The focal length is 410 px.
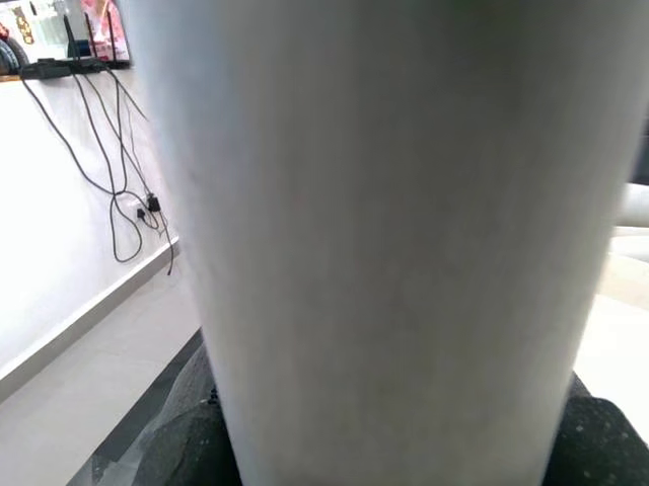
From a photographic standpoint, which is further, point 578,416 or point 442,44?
point 578,416

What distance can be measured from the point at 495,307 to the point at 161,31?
0.049 meters

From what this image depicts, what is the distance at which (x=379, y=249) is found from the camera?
0.046m

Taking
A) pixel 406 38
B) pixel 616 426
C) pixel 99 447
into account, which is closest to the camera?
pixel 406 38

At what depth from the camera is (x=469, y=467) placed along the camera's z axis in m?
0.061

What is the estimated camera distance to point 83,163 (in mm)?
1142

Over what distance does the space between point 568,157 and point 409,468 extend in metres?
0.048

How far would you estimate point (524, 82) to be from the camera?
40mm

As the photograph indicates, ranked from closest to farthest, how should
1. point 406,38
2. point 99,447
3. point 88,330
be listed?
point 406,38 < point 99,447 < point 88,330

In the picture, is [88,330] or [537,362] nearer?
[537,362]

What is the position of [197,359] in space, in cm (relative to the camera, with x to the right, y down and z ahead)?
(-2.5, 2.2, 7.7)

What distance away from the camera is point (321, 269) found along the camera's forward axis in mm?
49

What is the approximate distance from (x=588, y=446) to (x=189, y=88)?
0.247ft

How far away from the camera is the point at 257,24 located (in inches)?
1.58

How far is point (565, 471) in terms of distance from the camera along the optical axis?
6.3 centimetres

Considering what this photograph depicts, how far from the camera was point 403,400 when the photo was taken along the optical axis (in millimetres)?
55

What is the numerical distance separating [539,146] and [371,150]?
0.057 feet

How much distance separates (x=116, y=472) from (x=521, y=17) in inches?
8.86

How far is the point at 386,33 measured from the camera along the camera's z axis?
0.038m

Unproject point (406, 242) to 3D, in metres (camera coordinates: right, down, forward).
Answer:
(0.009, 0.000, 0.046)

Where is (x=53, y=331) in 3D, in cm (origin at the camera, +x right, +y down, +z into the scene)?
(-75.5, 25.0, 111.3)

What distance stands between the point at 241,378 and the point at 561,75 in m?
0.055

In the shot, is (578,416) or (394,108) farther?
(578,416)
